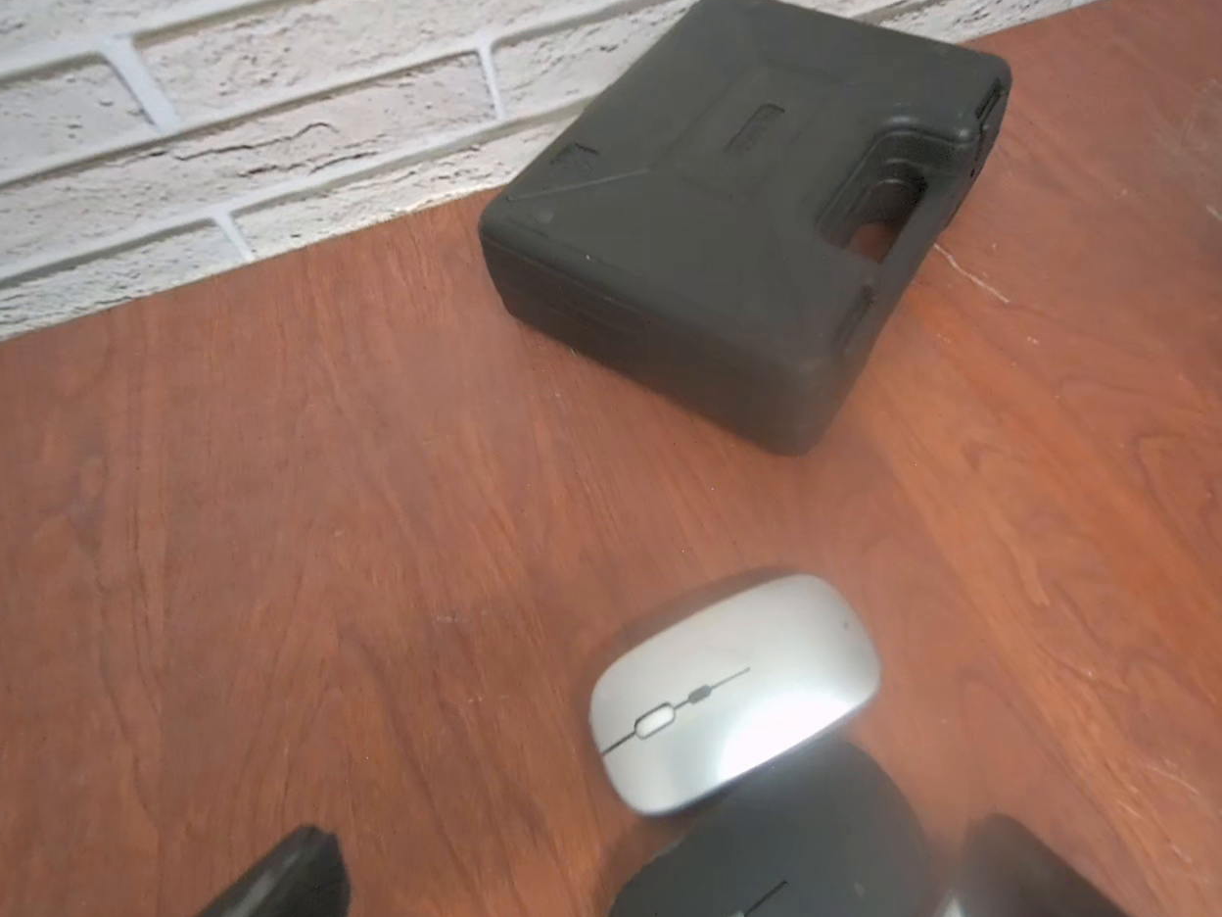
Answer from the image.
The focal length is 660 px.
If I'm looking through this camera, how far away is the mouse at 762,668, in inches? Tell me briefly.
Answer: 9.5 inches or so.
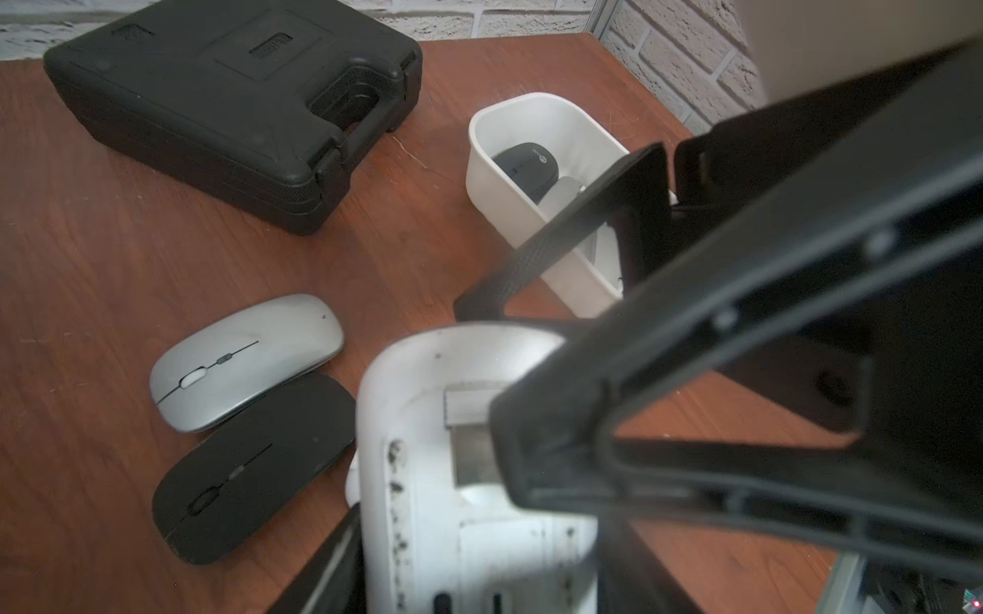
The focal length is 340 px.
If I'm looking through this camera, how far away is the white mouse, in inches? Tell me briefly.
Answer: 9.0 inches or so.
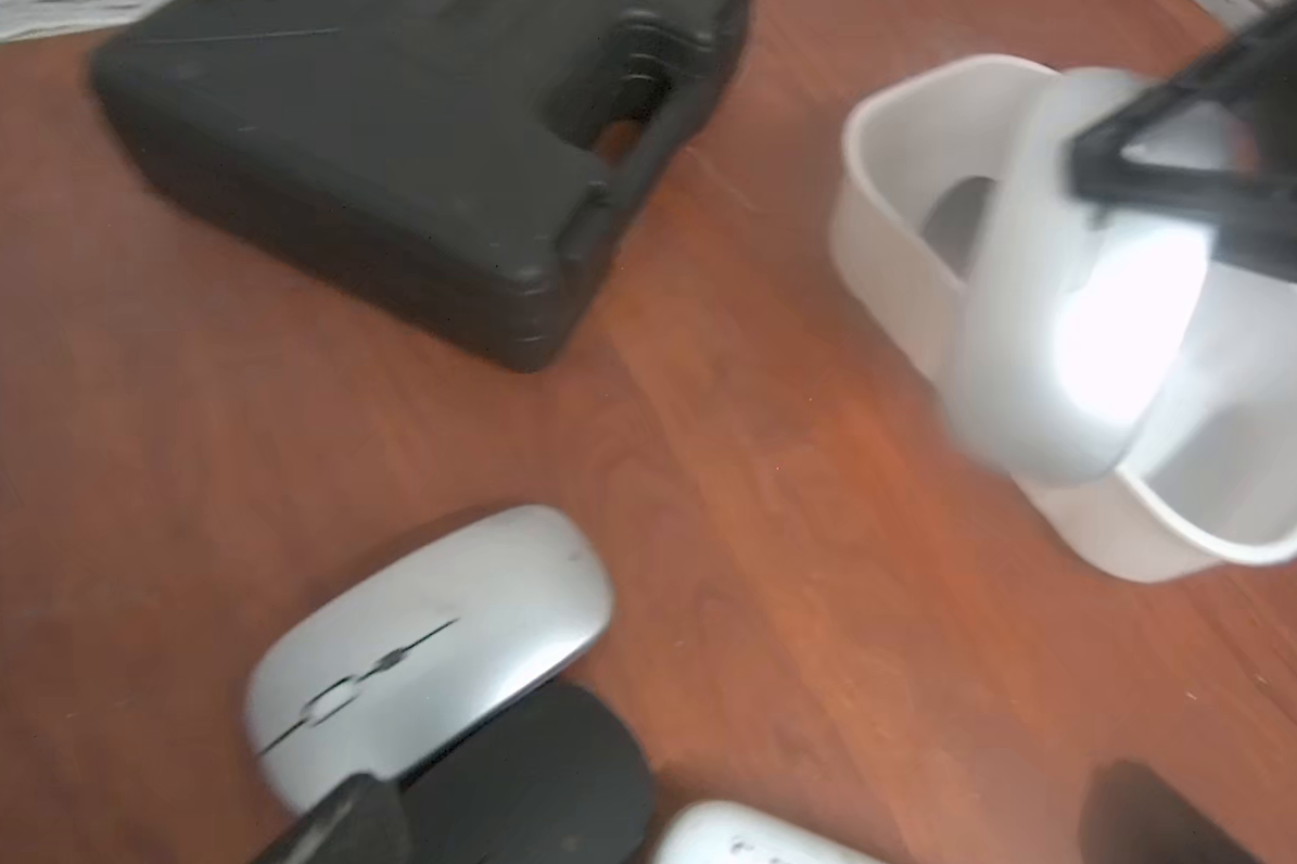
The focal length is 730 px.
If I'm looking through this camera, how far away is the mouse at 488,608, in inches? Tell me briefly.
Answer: 9.3 inches or so.
